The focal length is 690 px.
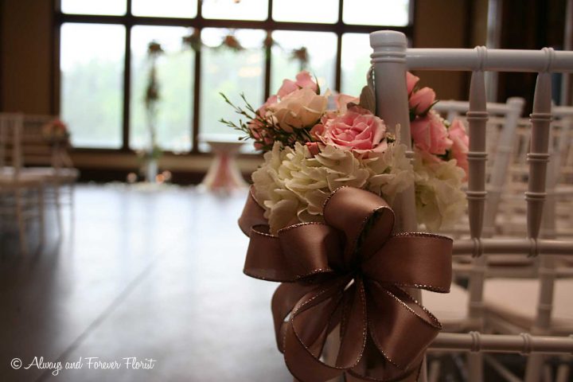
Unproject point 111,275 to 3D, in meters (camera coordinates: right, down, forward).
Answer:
(-0.93, 0.45, 3.66)

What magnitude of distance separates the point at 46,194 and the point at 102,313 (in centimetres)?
426

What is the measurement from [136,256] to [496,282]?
9.05ft

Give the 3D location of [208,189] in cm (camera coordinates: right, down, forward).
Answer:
(-109, -2, 960)

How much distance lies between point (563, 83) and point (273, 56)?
5385 millimetres

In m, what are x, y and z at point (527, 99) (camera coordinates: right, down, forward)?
(2.90, -1.11, 8.30)

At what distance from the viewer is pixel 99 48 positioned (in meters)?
11.0

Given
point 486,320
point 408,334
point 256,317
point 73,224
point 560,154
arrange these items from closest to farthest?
point 408,334 < point 486,320 < point 560,154 < point 256,317 < point 73,224

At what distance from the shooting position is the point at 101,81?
1121 cm

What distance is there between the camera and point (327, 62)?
1113 cm

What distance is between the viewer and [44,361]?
2.21m

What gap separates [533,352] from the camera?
108 cm

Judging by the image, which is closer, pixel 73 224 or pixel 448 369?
pixel 448 369

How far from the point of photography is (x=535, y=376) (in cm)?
166

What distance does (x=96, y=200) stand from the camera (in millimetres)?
7840

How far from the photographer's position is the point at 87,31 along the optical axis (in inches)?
432

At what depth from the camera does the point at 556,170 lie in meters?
2.00

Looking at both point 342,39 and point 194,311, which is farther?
point 342,39

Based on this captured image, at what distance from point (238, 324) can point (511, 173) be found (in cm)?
139

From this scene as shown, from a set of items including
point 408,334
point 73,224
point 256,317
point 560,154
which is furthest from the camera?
point 73,224

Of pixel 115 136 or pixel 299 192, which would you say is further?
pixel 115 136

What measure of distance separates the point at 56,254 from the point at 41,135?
1.66m

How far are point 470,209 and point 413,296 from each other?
204 millimetres
